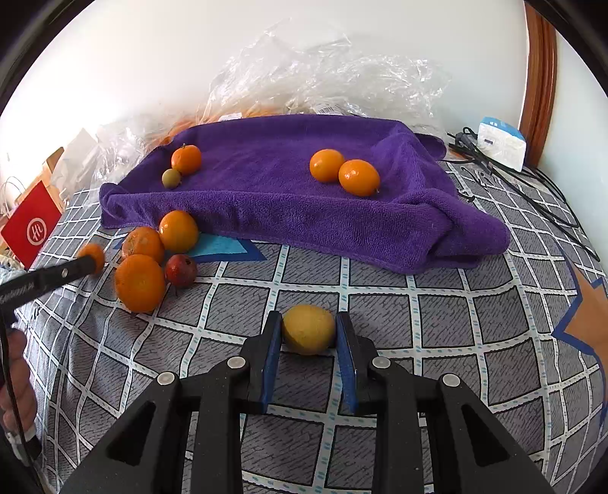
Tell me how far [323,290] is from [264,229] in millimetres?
61

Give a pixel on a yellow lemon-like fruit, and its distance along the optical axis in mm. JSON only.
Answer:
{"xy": [309, 329], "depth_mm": 103}

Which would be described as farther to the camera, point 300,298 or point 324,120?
point 324,120

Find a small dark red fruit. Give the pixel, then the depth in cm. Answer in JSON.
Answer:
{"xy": [181, 270], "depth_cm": 13.9}

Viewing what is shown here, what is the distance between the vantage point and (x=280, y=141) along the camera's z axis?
0.955 ft

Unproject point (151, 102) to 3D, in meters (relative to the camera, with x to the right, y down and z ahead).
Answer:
(-0.394, -0.393, 0.385)

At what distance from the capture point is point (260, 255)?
163 mm

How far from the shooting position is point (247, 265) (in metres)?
0.158

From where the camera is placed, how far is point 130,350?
0.114m

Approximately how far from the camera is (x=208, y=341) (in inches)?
4.80

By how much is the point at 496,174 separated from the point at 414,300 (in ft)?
0.866

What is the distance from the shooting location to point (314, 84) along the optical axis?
32.0cm

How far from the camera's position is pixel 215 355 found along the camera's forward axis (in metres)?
0.115

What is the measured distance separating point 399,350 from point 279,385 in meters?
0.064

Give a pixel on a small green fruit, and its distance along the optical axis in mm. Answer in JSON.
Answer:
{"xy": [171, 178], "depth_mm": 227}

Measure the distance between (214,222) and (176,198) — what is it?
42 mm

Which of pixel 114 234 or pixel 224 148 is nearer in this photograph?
pixel 114 234

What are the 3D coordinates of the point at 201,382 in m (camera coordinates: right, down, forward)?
(-0.037, 0.044, 0.068)

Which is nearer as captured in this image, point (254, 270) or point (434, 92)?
point (254, 270)

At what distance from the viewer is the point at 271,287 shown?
144 millimetres

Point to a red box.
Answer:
(30, 228)
